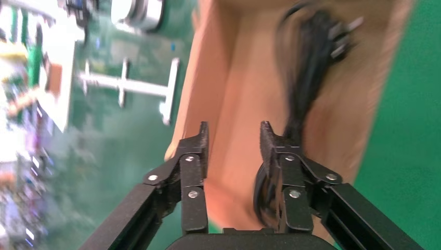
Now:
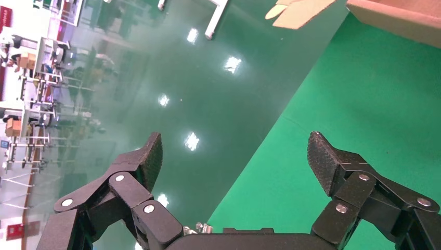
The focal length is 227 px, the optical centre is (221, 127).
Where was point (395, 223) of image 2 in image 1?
on the gripper
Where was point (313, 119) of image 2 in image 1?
hidden
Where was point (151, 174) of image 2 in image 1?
on the gripper
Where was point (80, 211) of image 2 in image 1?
on the gripper
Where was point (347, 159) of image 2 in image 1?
on the gripper
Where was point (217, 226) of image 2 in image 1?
out of view
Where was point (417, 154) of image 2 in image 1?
out of view
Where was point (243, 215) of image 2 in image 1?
out of view
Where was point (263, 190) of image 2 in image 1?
out of view
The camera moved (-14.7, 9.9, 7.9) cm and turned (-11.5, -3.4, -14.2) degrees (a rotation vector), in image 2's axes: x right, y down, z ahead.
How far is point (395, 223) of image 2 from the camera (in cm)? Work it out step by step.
Match in image 1: it moves with the camera, so can't triangulate
Depth by eye ≈ 9.7 cm
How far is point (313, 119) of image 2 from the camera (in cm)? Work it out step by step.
Match in image 1: hidden, so can't triangulate
Depth by eye ≈ 27.6 cm
